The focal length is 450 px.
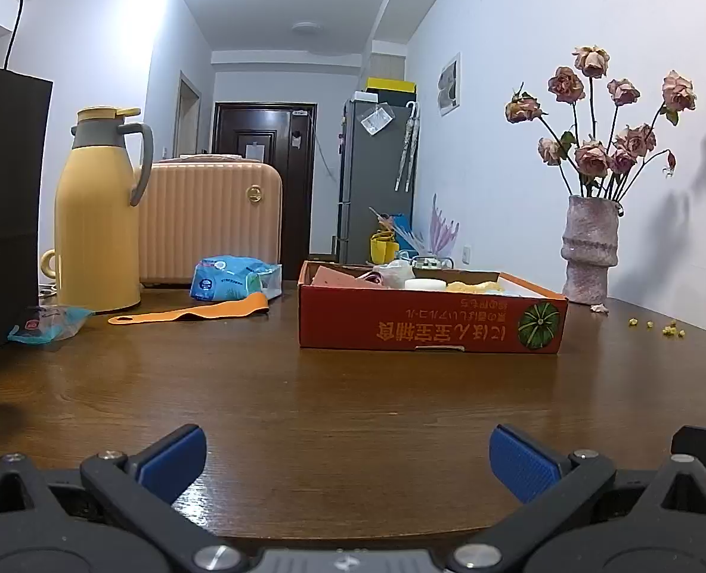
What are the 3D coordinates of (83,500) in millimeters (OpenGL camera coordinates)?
(-58, -45, -75)

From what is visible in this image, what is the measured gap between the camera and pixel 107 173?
0.566 meters

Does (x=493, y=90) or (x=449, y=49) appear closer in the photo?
(x=493, y=90)

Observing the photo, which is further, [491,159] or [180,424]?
[491,159]

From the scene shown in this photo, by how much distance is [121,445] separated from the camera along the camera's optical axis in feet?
0.834

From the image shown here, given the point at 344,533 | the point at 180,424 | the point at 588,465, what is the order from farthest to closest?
the point at 180,424 → the point at 344,533 → the point at 588,465

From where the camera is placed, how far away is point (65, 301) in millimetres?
568

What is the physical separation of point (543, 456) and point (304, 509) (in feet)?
0.506

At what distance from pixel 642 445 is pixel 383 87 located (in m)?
3.568

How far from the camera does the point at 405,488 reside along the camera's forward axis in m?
0.240

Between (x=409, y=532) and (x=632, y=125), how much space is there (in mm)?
1209

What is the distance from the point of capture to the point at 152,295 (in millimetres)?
735

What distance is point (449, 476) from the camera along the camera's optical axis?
253 mm

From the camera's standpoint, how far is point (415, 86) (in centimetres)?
337.8

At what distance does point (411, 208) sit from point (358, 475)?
3325mm

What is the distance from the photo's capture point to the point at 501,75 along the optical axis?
1.832 m

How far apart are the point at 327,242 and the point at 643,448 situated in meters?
4.940

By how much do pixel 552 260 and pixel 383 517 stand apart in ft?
4.722

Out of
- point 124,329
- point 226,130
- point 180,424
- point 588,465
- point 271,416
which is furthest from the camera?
point 226,130

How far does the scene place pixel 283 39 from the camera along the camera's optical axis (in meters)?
4.138

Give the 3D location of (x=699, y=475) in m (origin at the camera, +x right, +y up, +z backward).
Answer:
(0.077, -0.040, -0.069)

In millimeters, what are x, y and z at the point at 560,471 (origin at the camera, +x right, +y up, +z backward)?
(49, -43, -91)
